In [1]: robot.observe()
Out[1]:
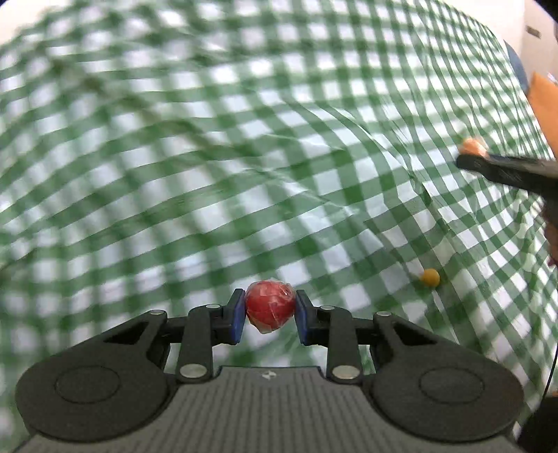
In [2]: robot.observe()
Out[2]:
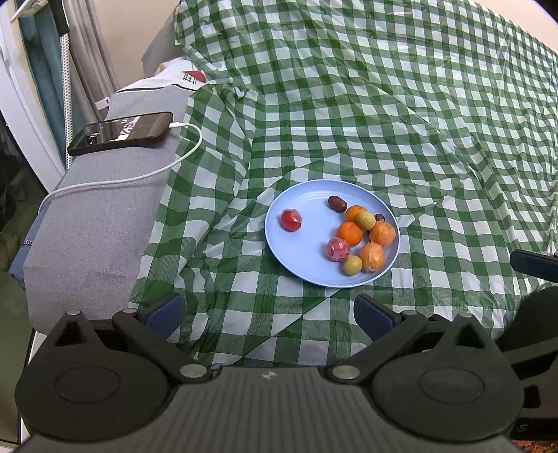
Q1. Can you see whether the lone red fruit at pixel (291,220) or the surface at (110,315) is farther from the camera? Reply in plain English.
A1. The lone red fruit at pixel (291,220).

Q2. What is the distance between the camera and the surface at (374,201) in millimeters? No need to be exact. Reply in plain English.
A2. Somewhere near 395 millimeters.

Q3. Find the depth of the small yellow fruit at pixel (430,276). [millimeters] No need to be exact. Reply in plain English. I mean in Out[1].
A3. It's roughly 293 millimeters from the lens.

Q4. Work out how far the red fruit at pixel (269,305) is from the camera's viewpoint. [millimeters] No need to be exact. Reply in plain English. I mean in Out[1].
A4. About 131 millimeters.

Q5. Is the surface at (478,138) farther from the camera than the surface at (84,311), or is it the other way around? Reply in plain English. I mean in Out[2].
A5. The surface at (478,138) sits farther back.

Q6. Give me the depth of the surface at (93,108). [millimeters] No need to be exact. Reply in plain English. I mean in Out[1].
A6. Estimated at 281 millimeters.

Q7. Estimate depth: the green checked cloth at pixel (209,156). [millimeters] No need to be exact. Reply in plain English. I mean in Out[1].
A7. Estimated at 339 millimeters.

